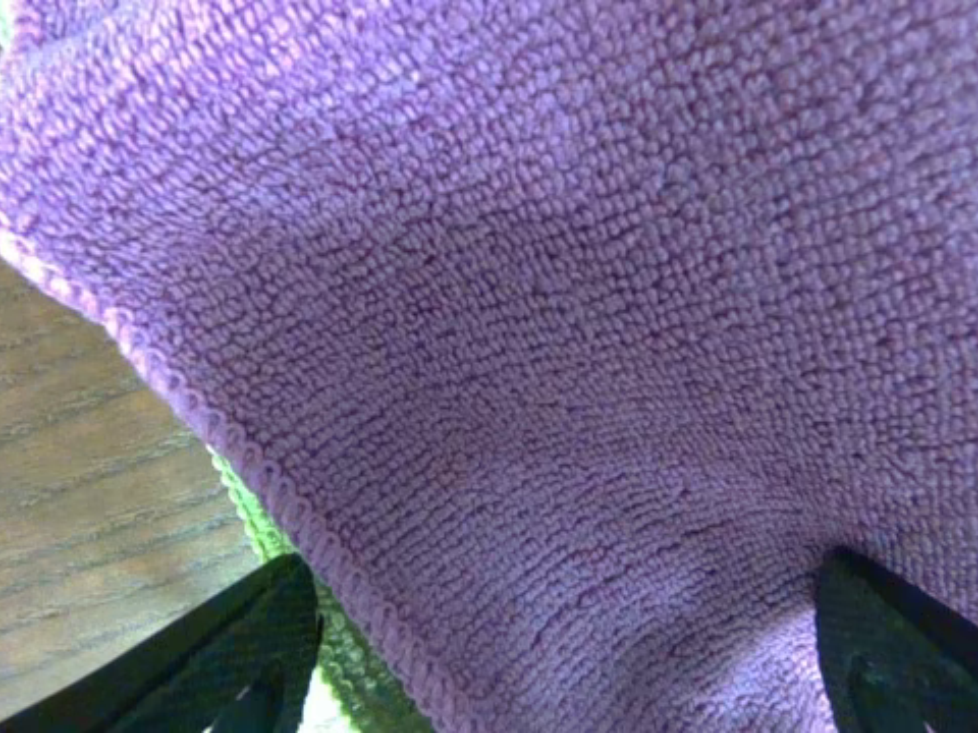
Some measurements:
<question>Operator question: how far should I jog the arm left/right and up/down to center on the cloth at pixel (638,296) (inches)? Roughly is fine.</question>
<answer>0 to the right and 2 up</answer>
